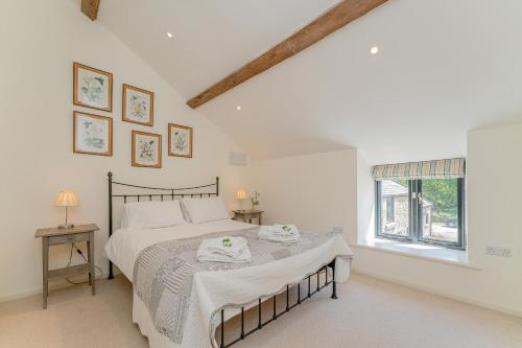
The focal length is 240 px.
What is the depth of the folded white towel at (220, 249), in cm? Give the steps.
Edge pixels: (196, 251), (250, 251)
Real span ≈ 39.5 cm
Span in pixels = 250 − 196 = 54 px
Depth = focal length × real span ÷ span in pixels = 240 × 39.5 ÷ 54 = 175.6 cm
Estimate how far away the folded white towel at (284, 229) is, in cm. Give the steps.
Edge pixels: (272, 229), (298, 229)
Real span ≈ 26.0 cm
Span in pixels = 298 − 272 = 26 px
Depth = focal length × real span ÷ span in pixels = 240 × 26.0 ÷ 26 = 240.0 cm
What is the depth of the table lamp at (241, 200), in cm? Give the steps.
Edge pixels: (241, 189), (241, 210)
Real span ≈ 38.7 cm
Span in pixels = 210 − 189 = 21 px
Depth = focal length × real span ÷ span in pixels = 240 × 38.7 ÷ 21 = 442.3 cm
